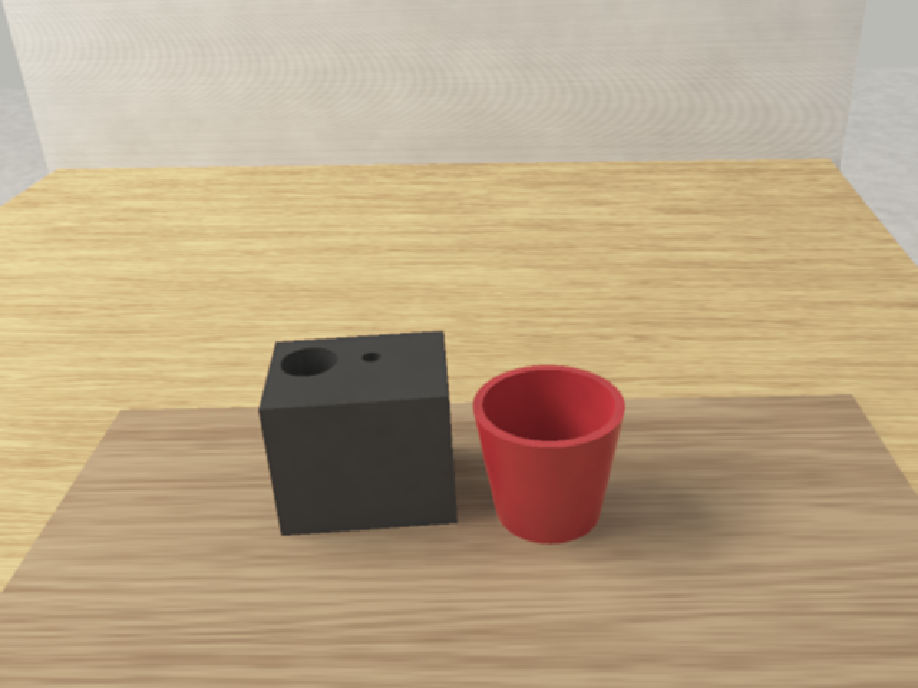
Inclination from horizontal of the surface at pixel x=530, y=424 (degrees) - 81 degrees
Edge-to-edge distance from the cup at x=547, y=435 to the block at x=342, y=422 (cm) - 1.1 centimeters
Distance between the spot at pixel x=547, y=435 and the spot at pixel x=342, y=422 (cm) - 11.5 centimeters
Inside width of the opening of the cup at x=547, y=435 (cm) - 6.5 centimeters
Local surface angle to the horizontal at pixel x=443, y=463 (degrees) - 90 degrees
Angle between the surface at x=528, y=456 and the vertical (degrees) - 8 degrees
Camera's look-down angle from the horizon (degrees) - 29 degrees
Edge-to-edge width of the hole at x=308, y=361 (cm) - 3.0 centimeters
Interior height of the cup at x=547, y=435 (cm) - 5.7 centimeters
